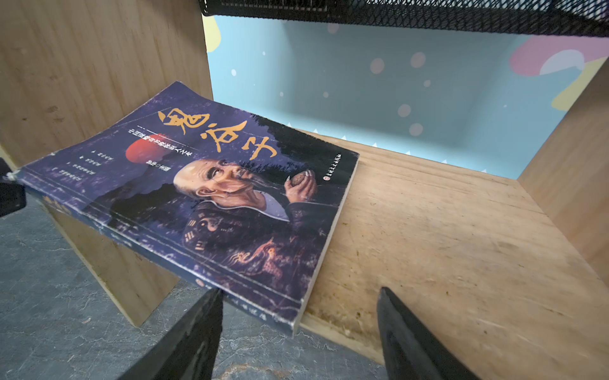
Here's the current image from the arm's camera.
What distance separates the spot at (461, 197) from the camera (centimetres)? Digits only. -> 18.5
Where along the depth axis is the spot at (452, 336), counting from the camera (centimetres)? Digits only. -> 9.9
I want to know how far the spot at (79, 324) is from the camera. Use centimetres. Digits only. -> 27.6
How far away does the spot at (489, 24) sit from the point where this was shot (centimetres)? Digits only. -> 16.1
